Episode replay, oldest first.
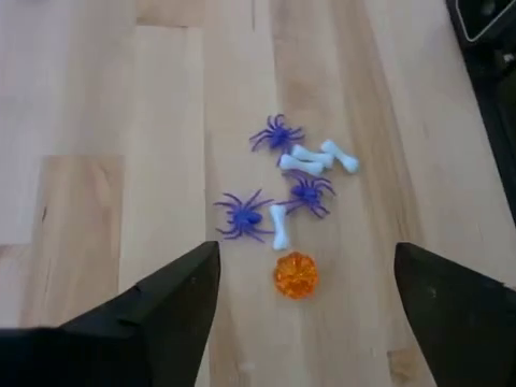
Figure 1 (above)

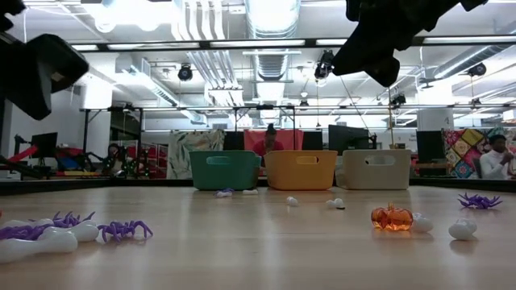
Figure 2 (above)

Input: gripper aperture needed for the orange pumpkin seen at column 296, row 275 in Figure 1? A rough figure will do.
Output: about 2 cm
